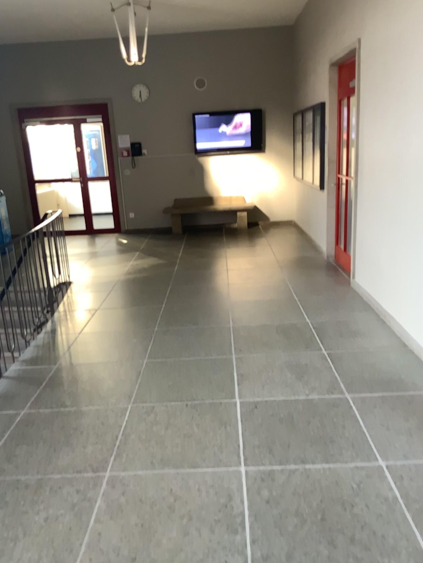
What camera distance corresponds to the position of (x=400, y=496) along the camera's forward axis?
7.46 feet

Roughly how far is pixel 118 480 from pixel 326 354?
1.90 m

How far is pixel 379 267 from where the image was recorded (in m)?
4.46

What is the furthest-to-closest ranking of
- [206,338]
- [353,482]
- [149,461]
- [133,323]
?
[133,323] > [206,338] > [149,461] > [353,482]

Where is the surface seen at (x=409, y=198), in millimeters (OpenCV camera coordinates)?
(1474, -615, 3724)

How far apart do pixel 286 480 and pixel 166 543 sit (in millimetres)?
663

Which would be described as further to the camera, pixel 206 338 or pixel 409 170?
pixel 206 338

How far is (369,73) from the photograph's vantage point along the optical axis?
443 cm

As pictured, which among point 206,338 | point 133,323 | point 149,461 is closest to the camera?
point 149,461

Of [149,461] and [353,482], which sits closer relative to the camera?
[353,482]

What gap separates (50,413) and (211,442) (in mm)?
1089

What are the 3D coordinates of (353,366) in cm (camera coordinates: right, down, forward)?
(100, 60, 356)

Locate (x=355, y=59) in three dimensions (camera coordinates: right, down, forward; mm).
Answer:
(1384, -2137, 4803)

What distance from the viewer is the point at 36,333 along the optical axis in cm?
437

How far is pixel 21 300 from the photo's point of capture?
4.81 meters

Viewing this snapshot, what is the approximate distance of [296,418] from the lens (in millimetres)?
2949

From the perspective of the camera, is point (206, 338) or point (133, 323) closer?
point (206, 338)

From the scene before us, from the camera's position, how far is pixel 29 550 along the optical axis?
2089mm

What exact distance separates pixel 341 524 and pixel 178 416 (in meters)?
1.20

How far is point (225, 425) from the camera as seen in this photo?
2924mm

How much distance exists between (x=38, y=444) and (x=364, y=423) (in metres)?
1.86

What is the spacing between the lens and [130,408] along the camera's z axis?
315cm

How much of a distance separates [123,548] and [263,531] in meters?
0.59
